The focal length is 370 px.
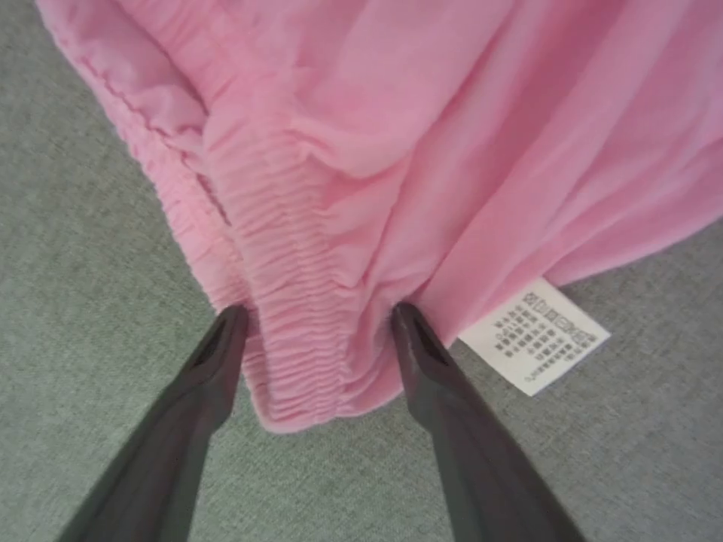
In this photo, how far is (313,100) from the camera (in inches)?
3.35

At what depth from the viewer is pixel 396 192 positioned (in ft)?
0.31

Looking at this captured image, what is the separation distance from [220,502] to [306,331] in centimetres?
7.9

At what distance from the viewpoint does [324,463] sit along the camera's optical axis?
0.12m

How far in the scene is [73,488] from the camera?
125 mm

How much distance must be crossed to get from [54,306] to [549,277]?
155 millimetres

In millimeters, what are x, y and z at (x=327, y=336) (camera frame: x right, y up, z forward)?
(-9, -17, 98)

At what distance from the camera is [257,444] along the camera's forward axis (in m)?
0.12

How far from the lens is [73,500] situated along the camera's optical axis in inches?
4.97

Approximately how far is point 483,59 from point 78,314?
14.1 cm

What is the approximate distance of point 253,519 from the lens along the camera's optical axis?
12.8cm

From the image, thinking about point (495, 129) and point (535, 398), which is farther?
point (535, 398)

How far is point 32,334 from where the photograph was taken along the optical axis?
116mm

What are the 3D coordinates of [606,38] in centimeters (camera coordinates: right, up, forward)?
(5.7, 5.4, 8.6)

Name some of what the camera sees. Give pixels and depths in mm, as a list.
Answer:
- gathered waistband (298,332): 96 mm

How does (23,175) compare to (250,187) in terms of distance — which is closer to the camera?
(250,187)

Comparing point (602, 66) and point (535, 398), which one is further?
point (535, 398)
